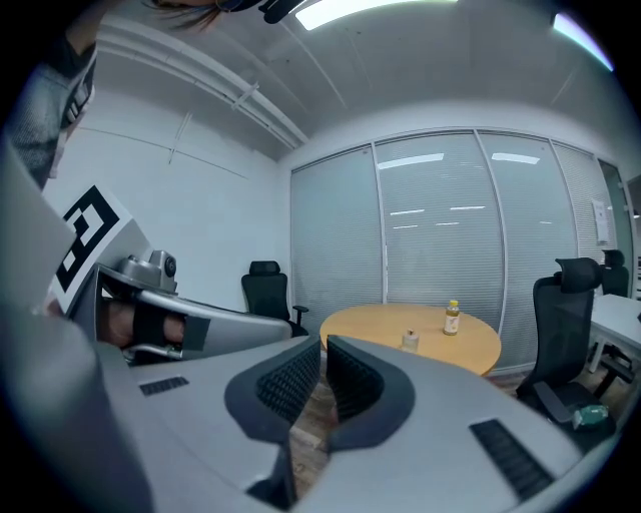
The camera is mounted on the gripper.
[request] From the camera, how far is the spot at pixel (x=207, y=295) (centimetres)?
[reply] 119.8 centimetres.
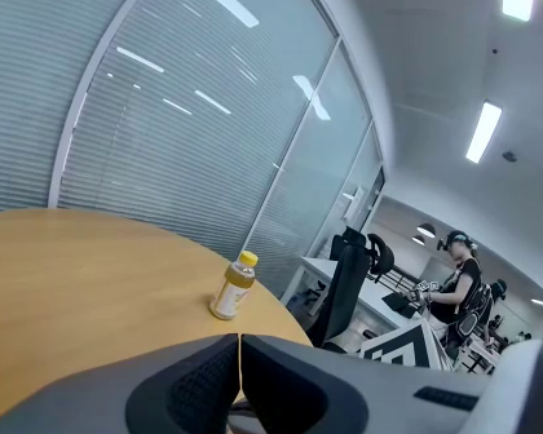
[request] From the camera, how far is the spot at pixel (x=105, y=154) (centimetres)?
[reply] 55.4 centimetres.
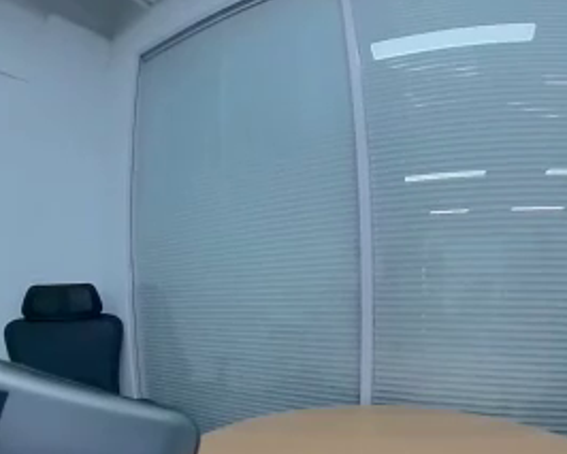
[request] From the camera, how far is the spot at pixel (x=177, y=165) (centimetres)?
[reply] 137.8 centimetres.
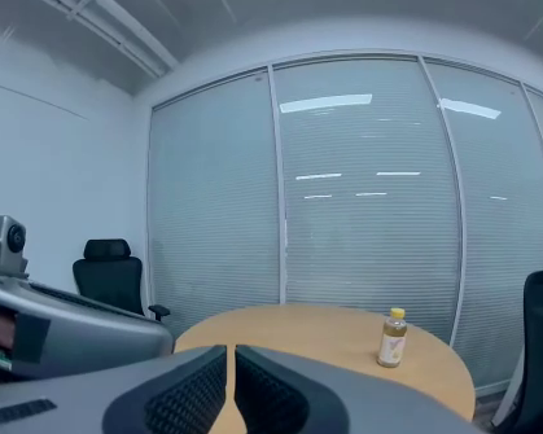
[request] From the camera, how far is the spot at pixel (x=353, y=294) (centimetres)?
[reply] 105.4 centimetres.
